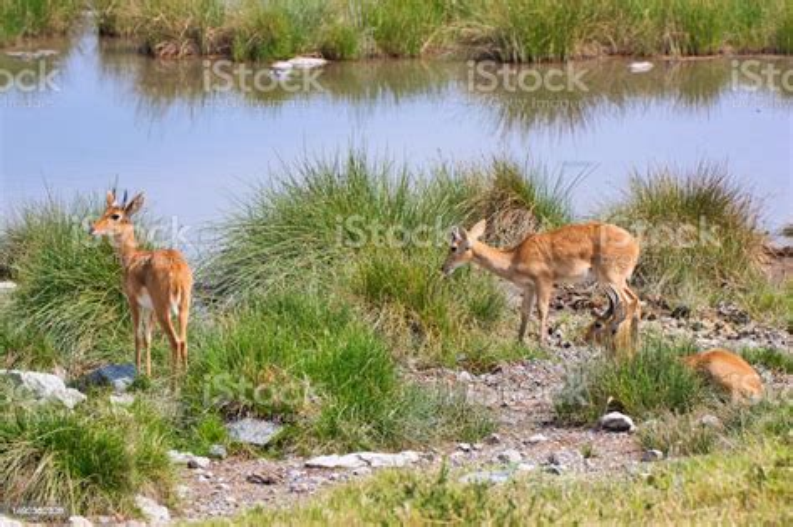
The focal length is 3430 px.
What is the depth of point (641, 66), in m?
50.09
